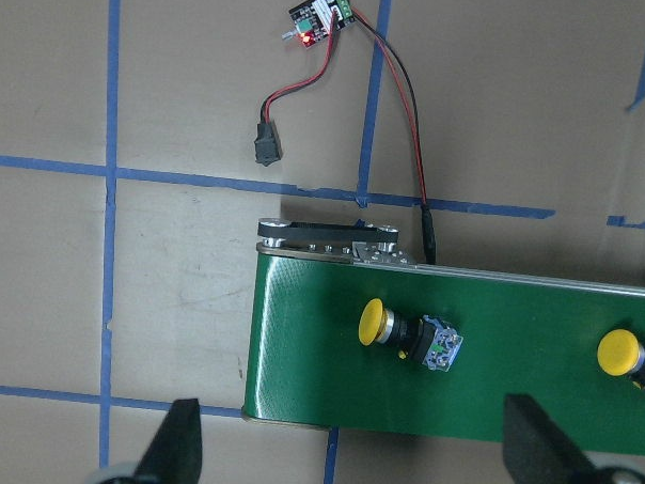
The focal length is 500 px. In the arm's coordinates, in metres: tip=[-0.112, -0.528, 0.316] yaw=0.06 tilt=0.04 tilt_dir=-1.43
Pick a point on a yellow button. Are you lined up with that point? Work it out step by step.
Yellow button: pixel (618, 353)
Where the gripper would land: (325, 254)
Offset right in the image: about 0.241 m
Offset up in the image: about -0.087 m
Image right, in the arm's axes = (cos(yaw), sin(yaw)) = (cos(0.06), sin(0.06)) = (0.998, 0.060)
Image up, in the arm's axes = (-sin(yaw), cos(yaw)) = (-0.060, 0.998)
Move = offset right * image right + offset up * image up = 0.241 * (0.998, 0.060) + (-0.087) * (-0.060, 0.998) = (0.246, -0.072) m
Target = tip + move = (-0.112, -0.528) + (0.246, -0.072) = (0.134, -0.600) m
Length of the move = sqrt(0.246^2 + (-0.072)^2) = 0.256 m
Lined up (within 0.02 m)? 0.256 >= 0.02, so no
